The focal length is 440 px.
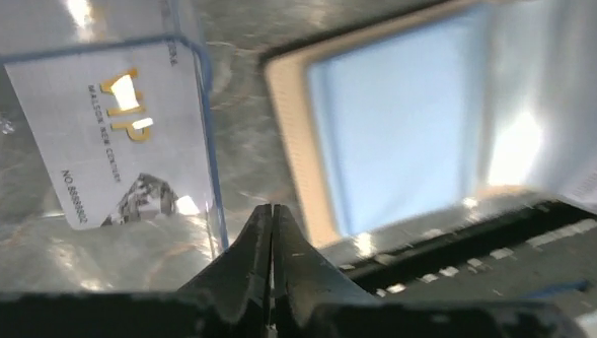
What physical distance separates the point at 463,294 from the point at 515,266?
3.6 cm

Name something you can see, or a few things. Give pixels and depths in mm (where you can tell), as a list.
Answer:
- card holder (388, 110): 170 mm
- clear box (24, 89)

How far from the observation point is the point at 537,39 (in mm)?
170

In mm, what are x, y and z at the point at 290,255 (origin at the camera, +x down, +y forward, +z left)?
(19, 99, 2)

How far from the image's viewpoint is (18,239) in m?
0.176

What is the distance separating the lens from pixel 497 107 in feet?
0.609

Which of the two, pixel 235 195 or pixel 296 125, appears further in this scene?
pixel 235 195

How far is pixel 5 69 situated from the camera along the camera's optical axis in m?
0.136

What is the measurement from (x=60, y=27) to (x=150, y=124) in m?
0.043

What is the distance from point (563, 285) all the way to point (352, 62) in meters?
0.251

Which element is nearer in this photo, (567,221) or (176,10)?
(176,10)

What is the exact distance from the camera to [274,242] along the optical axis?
0.109m

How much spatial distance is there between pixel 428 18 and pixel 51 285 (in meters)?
0.197

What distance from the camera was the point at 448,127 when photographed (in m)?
0.184

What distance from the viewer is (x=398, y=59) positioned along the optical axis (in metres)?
0.157

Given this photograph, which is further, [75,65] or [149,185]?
[149,185]

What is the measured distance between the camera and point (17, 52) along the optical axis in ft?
0.438

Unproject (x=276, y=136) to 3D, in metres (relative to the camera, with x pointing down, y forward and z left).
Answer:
(-0.013, 0.178, 0.009)
